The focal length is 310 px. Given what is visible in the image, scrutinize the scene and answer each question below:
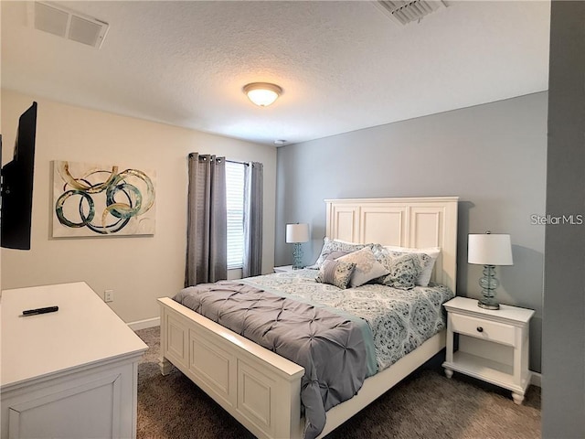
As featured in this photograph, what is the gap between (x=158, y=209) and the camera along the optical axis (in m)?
3.75

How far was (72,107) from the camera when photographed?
313 cm

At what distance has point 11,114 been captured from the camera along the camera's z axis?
110 inches

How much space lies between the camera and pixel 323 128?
3889 millimetres

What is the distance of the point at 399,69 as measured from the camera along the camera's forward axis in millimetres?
2266

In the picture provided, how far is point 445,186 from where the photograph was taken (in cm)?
319

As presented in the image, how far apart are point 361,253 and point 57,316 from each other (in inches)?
94.9

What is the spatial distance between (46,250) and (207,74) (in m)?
2.32

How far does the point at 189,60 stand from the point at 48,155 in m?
1.89

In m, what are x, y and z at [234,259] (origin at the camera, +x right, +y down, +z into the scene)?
(-0.84, 0.57, 4.53)

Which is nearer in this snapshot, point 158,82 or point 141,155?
point 158,82

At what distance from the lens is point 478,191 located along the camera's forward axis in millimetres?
2967

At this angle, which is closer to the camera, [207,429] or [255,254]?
[207,429]

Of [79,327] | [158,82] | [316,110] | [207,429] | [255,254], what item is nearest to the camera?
[79,327]

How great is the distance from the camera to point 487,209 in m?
2.91

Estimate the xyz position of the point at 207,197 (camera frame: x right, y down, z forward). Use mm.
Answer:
(-1096, -287, 4023)

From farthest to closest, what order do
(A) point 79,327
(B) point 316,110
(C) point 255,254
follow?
(C) point 255,254 > (B) point 316,110 > (A) point 79,327

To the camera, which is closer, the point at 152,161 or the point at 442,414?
the point at 442,414

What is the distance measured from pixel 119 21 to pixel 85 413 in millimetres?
1929

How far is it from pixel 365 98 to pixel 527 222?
1772 mm

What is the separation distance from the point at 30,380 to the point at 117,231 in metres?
2.70

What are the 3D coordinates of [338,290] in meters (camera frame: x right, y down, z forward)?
(0.41, 0.62, 2.76)

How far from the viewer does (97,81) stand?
2551mm
